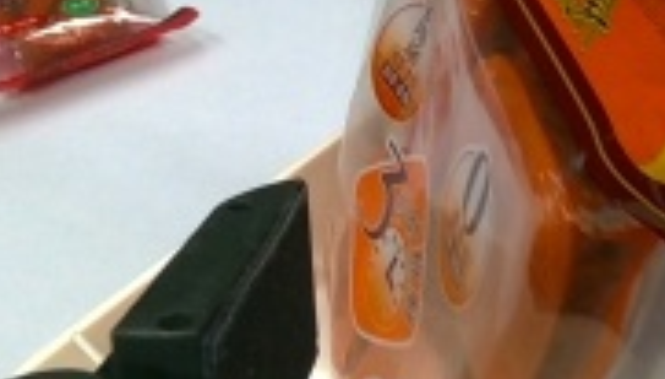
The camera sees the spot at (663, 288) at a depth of 5 inches.
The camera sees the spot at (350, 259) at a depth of 9 inches.
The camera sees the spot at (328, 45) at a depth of 17 inches.
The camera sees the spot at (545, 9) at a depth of 6 inches.
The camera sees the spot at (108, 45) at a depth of 16 inches.
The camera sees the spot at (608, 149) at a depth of 5 inches.
